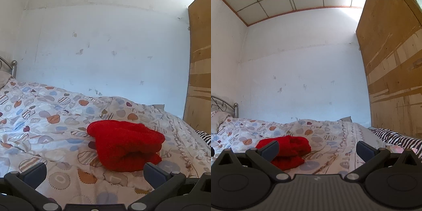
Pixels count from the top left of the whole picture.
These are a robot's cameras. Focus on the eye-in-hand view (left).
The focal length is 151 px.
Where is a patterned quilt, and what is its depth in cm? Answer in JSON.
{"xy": [29, 119], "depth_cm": 65.1}
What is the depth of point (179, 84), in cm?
160.1
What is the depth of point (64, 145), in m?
0.484
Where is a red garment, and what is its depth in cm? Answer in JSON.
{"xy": [126, 144], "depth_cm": 36.0}
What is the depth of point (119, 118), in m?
0.819
